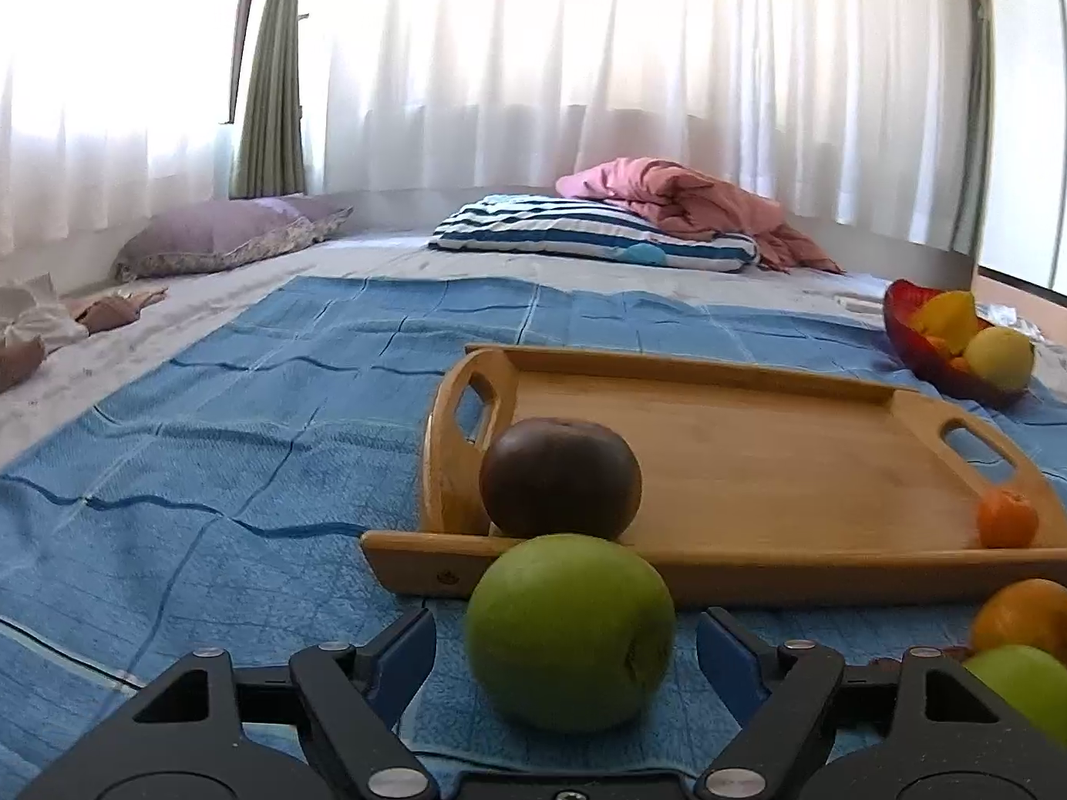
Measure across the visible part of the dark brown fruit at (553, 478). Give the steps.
Real size ≈ 6.3 cm
Edges: (479, 477), (641, 480)
Size in the image = sqrt((641 - 479)^2 + (480 - 477)^2) = 162 px
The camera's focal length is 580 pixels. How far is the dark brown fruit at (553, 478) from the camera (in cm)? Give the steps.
Depth = focal length * real size / size in the image = 580 * 6.3 / 162 = 22.6 cm
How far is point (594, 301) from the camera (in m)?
0.654
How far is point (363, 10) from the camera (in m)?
1.239
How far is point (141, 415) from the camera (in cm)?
33.1
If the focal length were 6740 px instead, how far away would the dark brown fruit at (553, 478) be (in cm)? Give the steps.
Depth = focal length * real size / size in the image = 6740 * 6.3 / 162 = 262.1 cm
